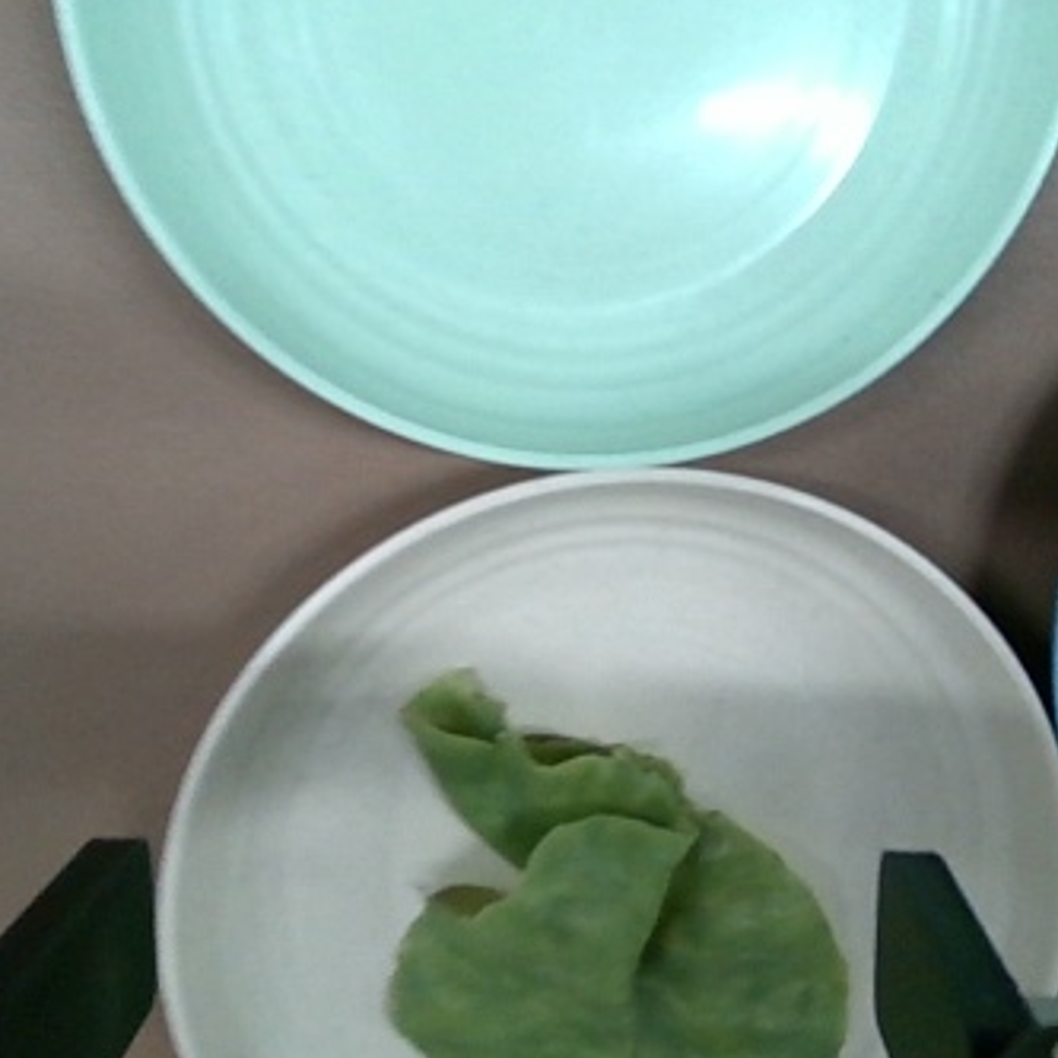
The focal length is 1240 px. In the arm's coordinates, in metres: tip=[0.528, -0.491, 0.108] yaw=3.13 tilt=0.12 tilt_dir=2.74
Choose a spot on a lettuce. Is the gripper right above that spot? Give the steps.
Lettuce: pixel (633, 986)
Spot straight below the gripper: (494, 659)
Offset right in the image ≈ 0.029 m
Offset up in the image ≈ -0.073 m
Image right, in the arm's axes = (cos(yaw), sin(yaw)) = (cos(3.13), sin(3.13)) = (-1.000, 0.012)
Image up, in the arm's axes = (-sin(yaw), cos(yaw)) = (-0.012, -1.000)
Move = offset right · image right + offset up · image up = 0.029 · (-1.000, 0.012) + (-0.073) · (-0.012, -1.000) = (-0.028, 0.073) m
Target = tip + move = (0.528, -0.491) + (-0.028, 0.073) = (0.500, -0.418) m
Length of the move = √((-0.028)² + 0.073²) = 0.078 m
Lined up (within 0.02 m)? 0.078 ≥ 0.02, so no
